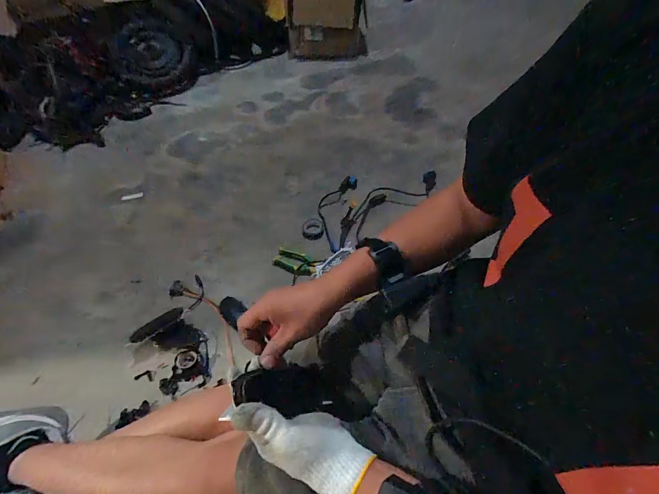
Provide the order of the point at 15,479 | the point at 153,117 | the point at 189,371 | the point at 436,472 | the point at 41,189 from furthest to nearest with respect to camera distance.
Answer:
the point at 153,117 → the point at 41,189 → the point at 189,371 → the point at 15,479 → the point at 436,472

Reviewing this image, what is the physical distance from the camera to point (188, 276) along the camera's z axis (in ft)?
3.115

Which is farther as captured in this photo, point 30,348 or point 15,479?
point 30,348

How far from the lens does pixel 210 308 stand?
2.863 feet

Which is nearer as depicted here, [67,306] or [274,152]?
[67,306]

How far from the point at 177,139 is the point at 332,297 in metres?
1.158

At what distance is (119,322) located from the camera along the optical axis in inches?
36.59

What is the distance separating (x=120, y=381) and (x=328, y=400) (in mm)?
594

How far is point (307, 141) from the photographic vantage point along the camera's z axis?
1.337 metres

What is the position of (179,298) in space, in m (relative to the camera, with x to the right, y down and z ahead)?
(-0.404, 0.139, 0.923)

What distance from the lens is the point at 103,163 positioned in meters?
1.141

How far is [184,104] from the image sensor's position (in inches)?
47.16

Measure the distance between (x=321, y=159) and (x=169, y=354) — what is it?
2.833 feet

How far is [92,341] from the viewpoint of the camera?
2.926 feet

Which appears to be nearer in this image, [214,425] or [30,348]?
[214,425]

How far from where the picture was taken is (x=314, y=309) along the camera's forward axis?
1.355ft

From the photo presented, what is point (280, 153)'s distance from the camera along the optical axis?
50.30 inches

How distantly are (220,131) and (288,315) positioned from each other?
3.640 feet

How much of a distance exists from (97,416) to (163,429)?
31.2cm

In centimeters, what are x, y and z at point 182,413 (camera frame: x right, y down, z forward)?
(-24.8, 28.2, 58.0)

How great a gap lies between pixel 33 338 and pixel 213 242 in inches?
19.19

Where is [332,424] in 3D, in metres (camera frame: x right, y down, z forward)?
(0.003, 0.205, 0.395)

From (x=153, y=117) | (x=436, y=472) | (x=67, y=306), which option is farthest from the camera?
(x=153, y=117)
